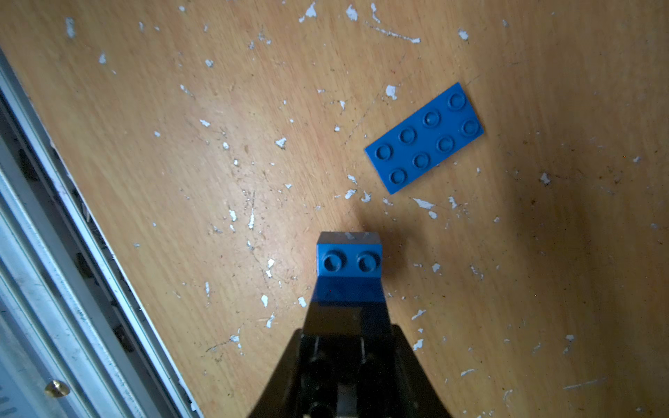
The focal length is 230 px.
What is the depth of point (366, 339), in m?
0.07
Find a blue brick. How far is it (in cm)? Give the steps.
Location: (444, 125)
Edge pixels: (409, 116), (440, 162)
Apparent size = sqrt((440 - 409)^2 + (162 - 116)^2) = 55 px
Physical size: about 3.2 cm
Distance from the camera = focal length * physical size / apparent size = 230 * 3.2 / 55 = 13.4 cm
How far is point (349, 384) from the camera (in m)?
0.07
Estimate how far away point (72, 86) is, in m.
0.15
